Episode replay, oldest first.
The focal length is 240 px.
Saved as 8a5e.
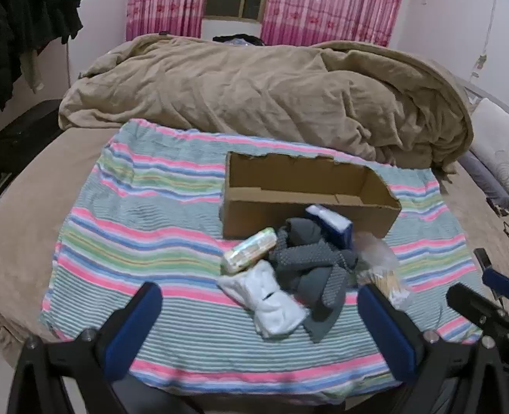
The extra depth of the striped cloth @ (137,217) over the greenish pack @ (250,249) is seven centimetres.
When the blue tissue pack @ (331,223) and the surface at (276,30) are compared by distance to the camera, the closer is the blue tissue pack @ (331,223).
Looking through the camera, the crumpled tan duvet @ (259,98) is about fifty-one centimetres away.
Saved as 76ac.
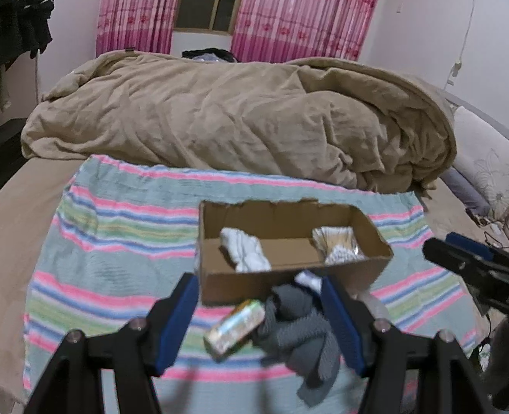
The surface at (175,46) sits two hundred ten centimetres from the camera.
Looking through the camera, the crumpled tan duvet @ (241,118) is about forty-eight centimetres away.
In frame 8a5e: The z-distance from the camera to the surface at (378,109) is forty-eight centimetres.
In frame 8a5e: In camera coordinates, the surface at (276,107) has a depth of fifty-one centimetres.
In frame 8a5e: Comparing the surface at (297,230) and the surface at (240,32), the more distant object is the surface at (240,32).
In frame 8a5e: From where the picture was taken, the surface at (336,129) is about fifty centimetres away.
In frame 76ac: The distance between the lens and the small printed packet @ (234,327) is twenty centimetres.
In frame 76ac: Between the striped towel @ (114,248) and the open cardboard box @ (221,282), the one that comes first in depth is the open cardboard box.
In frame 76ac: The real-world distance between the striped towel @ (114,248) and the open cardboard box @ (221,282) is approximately nineteen centimetres.
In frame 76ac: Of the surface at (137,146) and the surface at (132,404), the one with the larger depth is the surface at (137,146).
